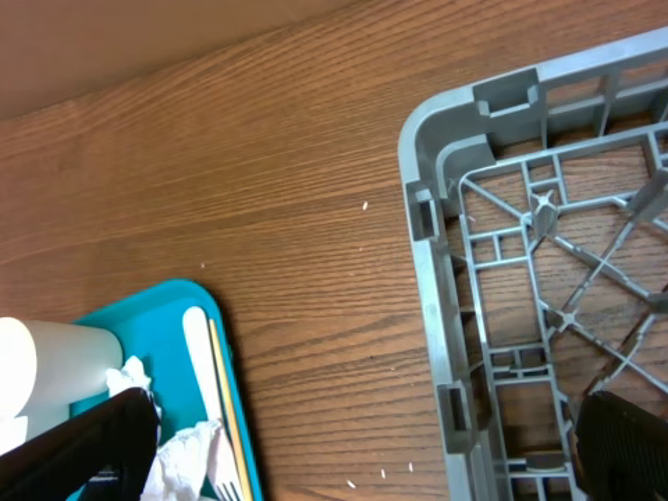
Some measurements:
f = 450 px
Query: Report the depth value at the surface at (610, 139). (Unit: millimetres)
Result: 250
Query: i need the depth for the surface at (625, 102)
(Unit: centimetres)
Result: 22.2
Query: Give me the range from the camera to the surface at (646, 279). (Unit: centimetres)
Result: 24.8
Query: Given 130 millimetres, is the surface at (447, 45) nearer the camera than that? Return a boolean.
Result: false
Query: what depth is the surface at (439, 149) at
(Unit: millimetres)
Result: 243
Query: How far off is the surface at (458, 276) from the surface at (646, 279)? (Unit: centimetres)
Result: 10.9
